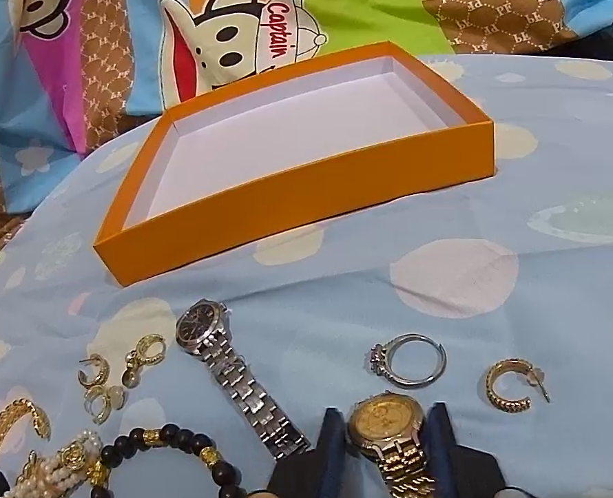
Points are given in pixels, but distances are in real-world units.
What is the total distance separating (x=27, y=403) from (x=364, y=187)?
0.672ft

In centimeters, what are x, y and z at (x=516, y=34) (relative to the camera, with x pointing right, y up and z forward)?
(21.4, 24.9, 38.9)

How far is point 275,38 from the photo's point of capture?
19.00 inches

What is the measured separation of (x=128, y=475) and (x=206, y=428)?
0.04m

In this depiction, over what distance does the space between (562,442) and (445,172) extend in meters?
0.14

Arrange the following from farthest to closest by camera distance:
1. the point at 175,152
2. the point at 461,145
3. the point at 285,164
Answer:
the point at 175,152 → the point at 285,164 → the point at 461,145

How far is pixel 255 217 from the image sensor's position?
0.20m

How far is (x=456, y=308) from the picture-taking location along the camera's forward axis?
0.476 feet

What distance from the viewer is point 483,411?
0.11 meters

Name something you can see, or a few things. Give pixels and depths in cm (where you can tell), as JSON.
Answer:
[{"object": "pearl bracelet", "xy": [39, 481]}, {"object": "orange tray", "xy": [301, 199], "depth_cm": 20.1}, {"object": "gold watch", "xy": [390, 426], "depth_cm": 11.3}]

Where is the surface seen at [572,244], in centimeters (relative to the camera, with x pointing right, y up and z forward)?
(10.8, 0.5, 15.1)

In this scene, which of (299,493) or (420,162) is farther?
(420,162)

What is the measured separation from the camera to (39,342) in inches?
8.76

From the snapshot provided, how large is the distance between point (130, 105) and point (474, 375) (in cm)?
56.0

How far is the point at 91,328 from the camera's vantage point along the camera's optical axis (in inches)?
8.29

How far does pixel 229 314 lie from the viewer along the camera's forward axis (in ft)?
0.59

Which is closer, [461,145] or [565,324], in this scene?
[565,324]

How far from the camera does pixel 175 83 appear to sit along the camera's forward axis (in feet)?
1.69
